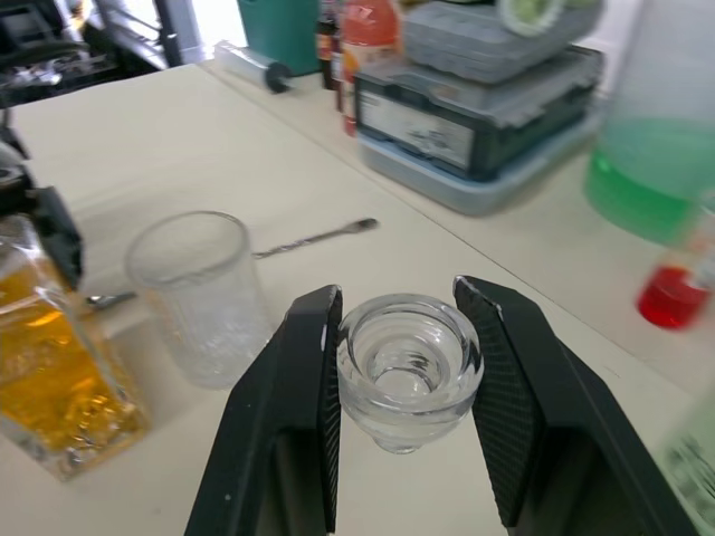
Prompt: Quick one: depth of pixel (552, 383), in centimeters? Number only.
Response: 6.3

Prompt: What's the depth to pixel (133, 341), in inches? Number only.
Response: 12.1

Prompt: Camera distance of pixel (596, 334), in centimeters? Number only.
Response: 30.6

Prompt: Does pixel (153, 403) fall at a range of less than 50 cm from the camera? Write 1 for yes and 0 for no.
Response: 1

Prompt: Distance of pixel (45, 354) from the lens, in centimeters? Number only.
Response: 19.6

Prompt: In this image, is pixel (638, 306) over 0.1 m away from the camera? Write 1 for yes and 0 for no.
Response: 1

